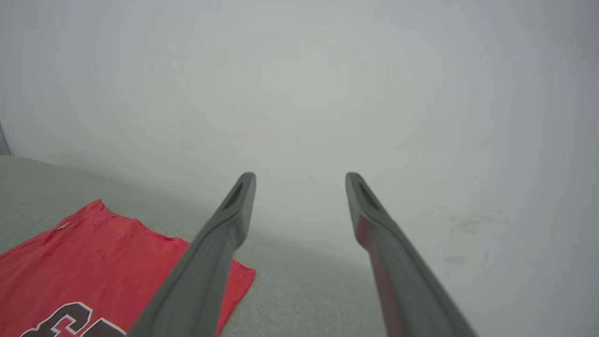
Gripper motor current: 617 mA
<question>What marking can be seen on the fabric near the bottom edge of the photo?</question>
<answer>Black characters with white outlines</answer>
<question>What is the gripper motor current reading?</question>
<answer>The gripper motor current is 617 mA.</answer>
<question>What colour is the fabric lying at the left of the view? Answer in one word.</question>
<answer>Red</answer>
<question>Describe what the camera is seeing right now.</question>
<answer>Two dark gripper fingers reach in from the bottom of the view, held apart with nothing between them. Beyond them is a grey surface with a piece of clothing or fabric lying on it at the left. A plain, pale wall fills most of the background.</answer>
<question>Estimate the distance that separates the spot at pixel column 385, row 231 and the red jersey near column 94, row 244. [inches] Return JSON.</question>
<answer>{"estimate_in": 18.1}</answer>
